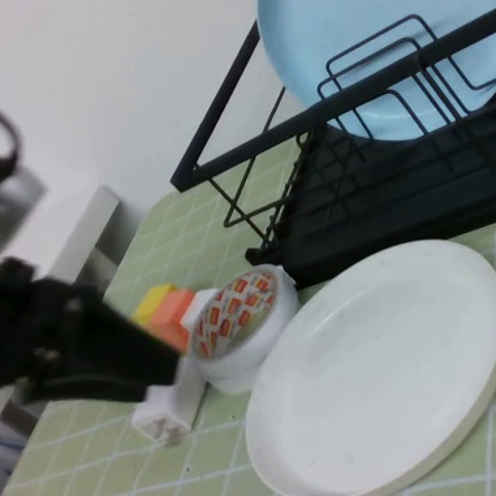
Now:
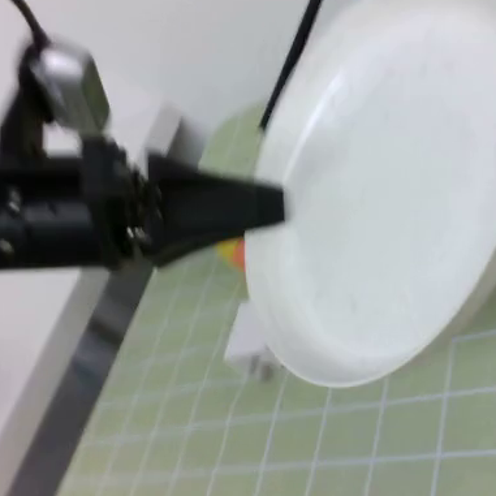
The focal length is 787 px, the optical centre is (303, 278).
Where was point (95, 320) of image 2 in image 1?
[11, 406]
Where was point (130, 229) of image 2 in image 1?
moved
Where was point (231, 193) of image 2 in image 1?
moved
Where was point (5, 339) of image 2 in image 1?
out of view
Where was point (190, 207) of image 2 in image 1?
moved
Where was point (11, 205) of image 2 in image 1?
moved
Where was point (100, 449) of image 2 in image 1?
out of view
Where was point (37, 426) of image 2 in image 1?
out of view
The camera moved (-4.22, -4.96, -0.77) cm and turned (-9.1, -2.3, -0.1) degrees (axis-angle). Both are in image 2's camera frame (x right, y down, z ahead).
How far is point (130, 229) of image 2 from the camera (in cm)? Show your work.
Same point in image 1: it moved, so can't triangulate
Depth ≈ 37.1 cm
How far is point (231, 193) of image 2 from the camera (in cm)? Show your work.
Same point in image 1: it moved, so can't triangulate
Depth ≈ 39.0 cm
